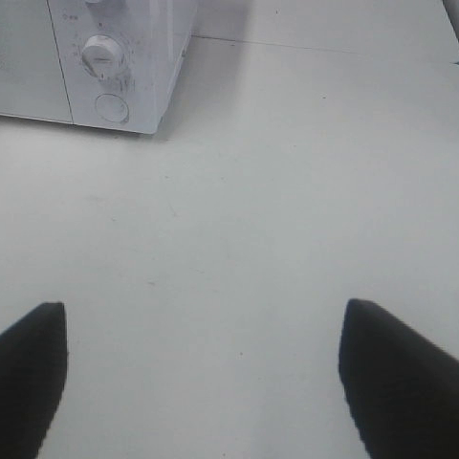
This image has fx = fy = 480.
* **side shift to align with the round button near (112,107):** 8.8 centimetres to the left
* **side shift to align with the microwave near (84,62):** 10.4 centimetres to the left
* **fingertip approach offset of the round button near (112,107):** 40.7 centimetres
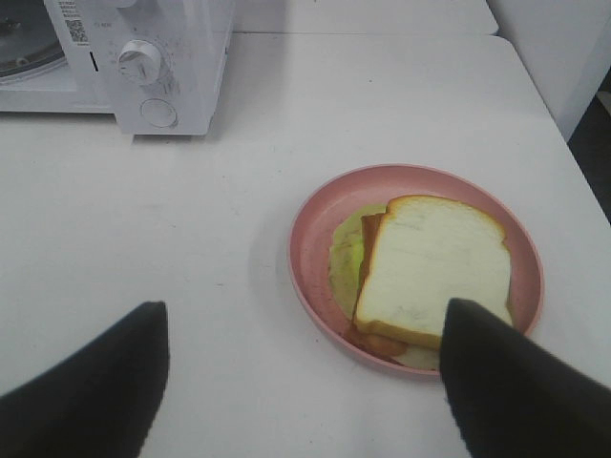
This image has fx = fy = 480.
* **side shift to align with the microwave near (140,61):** 14.0 centimetres to the left
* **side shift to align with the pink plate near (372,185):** 7.3 centimetres to the right
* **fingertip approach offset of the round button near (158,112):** 39.5 centimetres
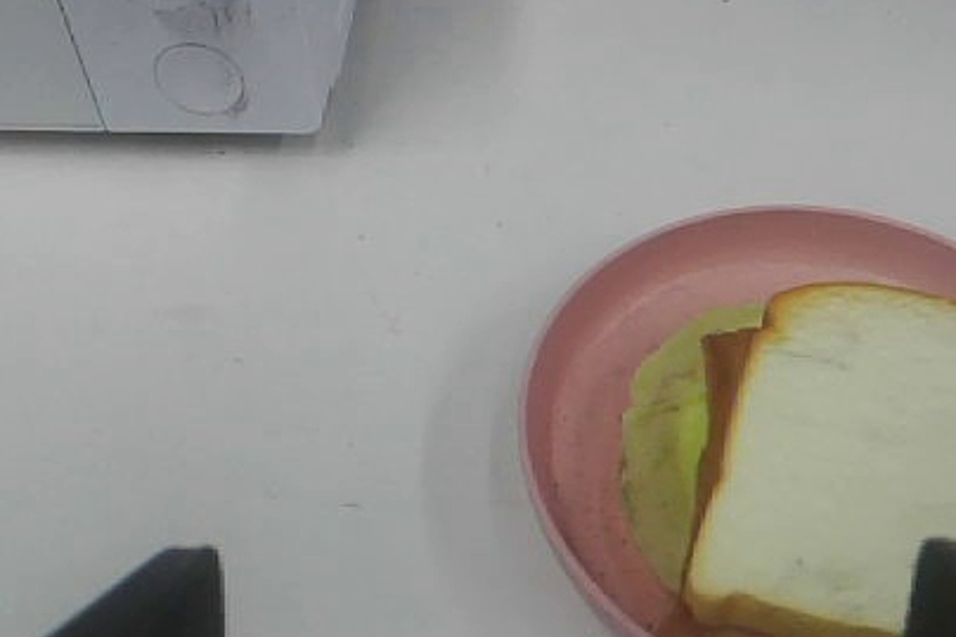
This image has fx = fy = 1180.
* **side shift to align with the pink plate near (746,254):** 7.9 centimetres to the right
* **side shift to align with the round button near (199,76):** 14.2 centimetres to the left
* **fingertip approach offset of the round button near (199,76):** 39.5 centimetres
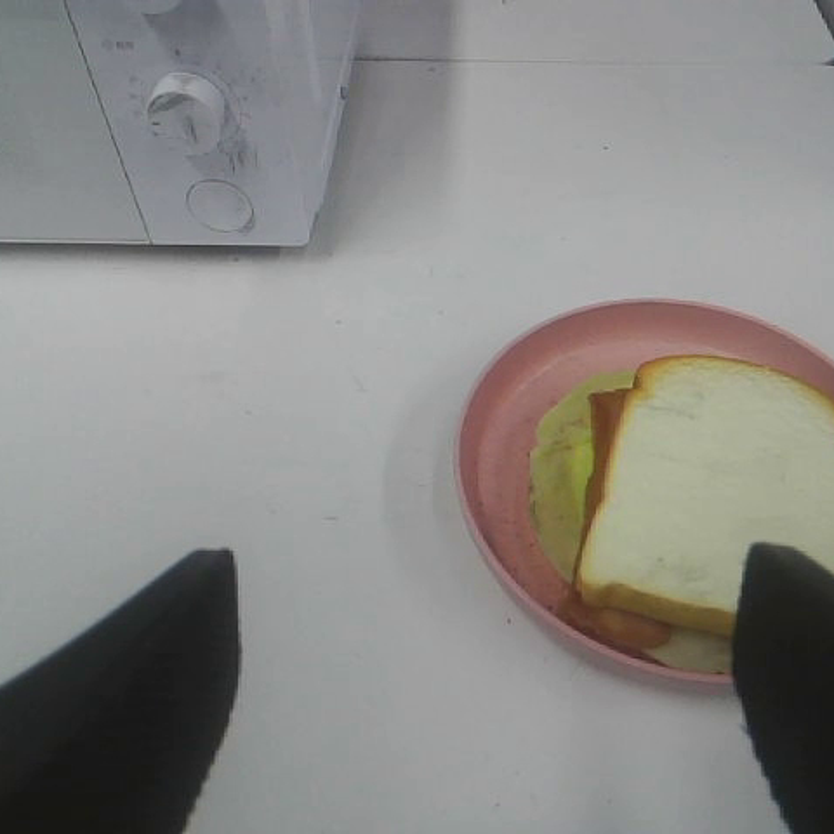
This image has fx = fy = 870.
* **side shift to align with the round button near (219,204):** 14.3 centimetres to the left
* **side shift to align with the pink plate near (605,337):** 7.0 centimetres to the right
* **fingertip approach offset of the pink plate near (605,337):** 34.1 centimetres
